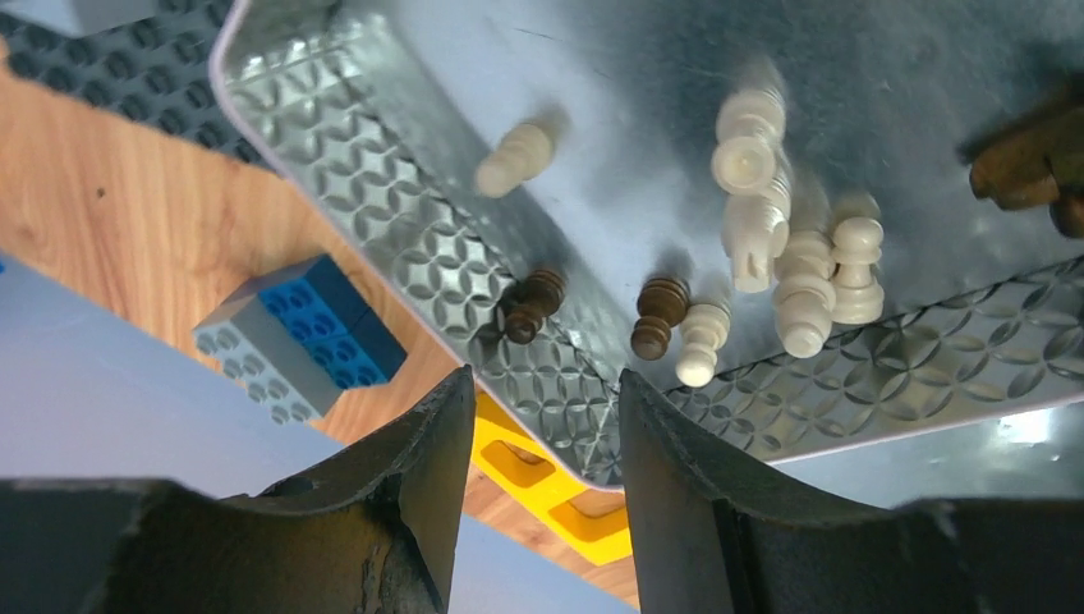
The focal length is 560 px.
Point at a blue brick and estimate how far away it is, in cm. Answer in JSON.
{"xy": [359, 357], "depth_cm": 25.5}
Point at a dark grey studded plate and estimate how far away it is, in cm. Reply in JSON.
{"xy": [133, 69], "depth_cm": 19.5}
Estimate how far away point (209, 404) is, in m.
0.355
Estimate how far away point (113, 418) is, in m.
0.330
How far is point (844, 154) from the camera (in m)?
0.144
